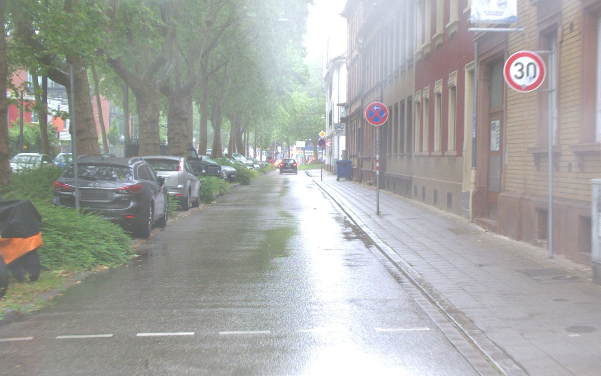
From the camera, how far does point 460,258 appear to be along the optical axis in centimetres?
1649

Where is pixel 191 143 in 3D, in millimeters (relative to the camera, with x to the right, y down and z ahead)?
(-4422, -1647, 44362)

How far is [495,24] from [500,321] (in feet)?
29.8

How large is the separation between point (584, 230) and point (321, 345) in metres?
6.80

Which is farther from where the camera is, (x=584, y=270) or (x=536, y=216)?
(x=536, y=216)

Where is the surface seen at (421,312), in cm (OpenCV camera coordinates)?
(130, 134, 1133)

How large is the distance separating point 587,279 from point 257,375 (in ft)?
22.3

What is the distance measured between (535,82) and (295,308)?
18.9 ft

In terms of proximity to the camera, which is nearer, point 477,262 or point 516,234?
point 477,262

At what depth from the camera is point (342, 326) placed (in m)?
10.5

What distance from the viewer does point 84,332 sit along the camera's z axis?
1020 centimetres

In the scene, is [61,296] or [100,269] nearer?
[61,296]

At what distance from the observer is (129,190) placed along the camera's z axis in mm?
19292

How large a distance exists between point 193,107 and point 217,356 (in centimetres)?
3616

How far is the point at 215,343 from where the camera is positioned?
9.41 metres

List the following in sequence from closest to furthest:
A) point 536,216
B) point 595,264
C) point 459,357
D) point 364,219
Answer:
point 459,357 → point 595,264 → point 536,216 → point 364,219

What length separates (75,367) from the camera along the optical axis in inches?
328

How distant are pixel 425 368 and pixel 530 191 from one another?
10737 mm

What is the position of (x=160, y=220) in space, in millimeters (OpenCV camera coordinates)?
(-2628, 687, 20417)

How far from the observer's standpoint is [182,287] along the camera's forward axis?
13.6 metres

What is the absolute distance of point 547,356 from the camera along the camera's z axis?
28.8 ft

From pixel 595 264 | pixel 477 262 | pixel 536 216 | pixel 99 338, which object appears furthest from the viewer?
pixel 536 216

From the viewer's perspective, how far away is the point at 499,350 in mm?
9084
